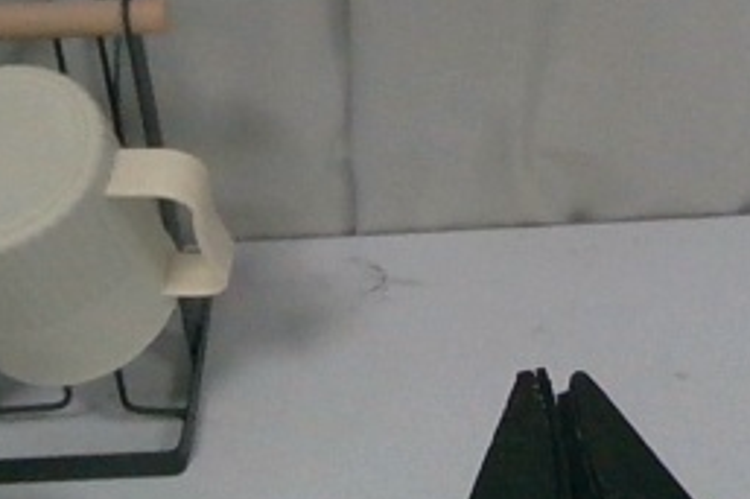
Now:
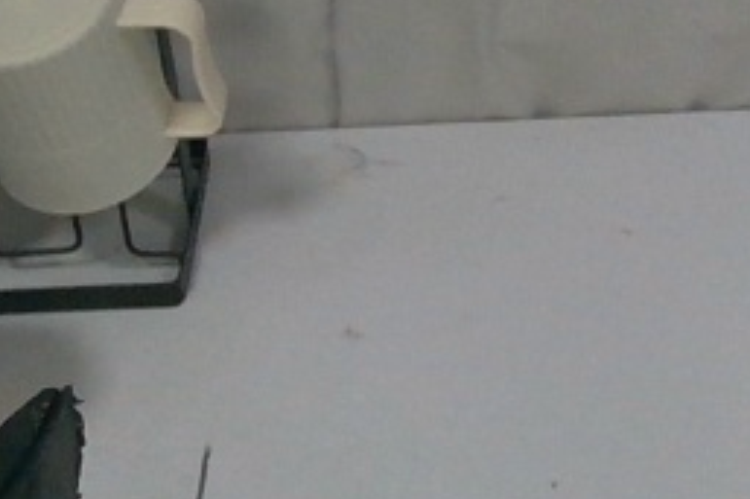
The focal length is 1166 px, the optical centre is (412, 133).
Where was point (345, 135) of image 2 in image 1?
[363, 246]
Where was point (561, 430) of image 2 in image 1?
out of view
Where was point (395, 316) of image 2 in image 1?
[426, 488]
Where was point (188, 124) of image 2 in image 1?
[189, 281]
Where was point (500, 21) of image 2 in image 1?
[537, 127]
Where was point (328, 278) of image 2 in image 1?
[349, 435]
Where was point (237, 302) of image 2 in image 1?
[247, 467]
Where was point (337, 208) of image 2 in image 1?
[356, 342]
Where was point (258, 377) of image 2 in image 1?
out of view
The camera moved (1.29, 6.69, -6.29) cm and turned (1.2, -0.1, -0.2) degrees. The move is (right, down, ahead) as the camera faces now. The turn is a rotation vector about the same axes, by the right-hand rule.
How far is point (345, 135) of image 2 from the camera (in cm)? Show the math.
In image 1: (363, 246)
Lens distortion: small
Corrected for the turn = (363, 246) rotated by (-1.2, 0.1, 0.2) degrees = (364, 271)
Shift in y = 271 - 135 = 136 px
Pixels from centre = 271 - 133 = 138 px
Depth = (focal length · move down - pixels from centre · move ahead) / shift = (1166 · 6.69 - 138 · (-6.29)) / 136 = (7800.54 - (-868.02)) / 136 = 8668.56 / 136 = 63.7 cm
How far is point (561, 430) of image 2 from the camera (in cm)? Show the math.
In image 1: out of view, so can't triangulate
Estimated depth ≈ 45.2 cm
